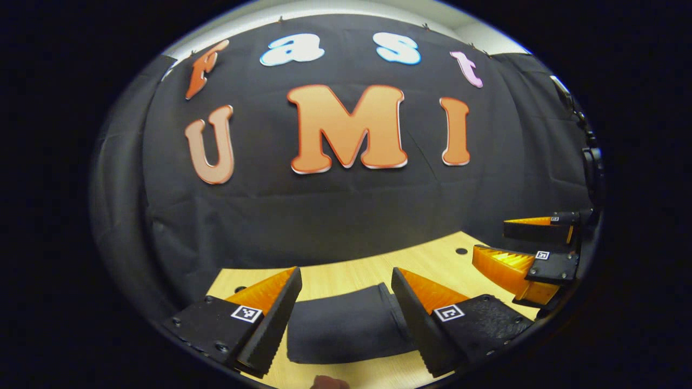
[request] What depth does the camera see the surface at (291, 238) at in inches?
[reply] Somewhere near 22.6 inches.
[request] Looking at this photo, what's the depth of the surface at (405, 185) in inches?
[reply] 22.5 inches, roughly.
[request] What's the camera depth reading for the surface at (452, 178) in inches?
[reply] It's 23.1 inches away.
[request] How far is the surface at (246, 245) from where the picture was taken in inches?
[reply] Approximately 22.2 inches.
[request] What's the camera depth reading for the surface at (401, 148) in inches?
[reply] Somewhere near 20.5 inches.
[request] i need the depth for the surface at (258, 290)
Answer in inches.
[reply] The surface at (258, 290) sits about 4.0 inches away.
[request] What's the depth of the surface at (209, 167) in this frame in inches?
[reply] The surface at (209, 167) sits about 17.6 inches away.
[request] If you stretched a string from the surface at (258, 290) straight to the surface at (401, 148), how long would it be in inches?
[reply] Around 21.9 inches.
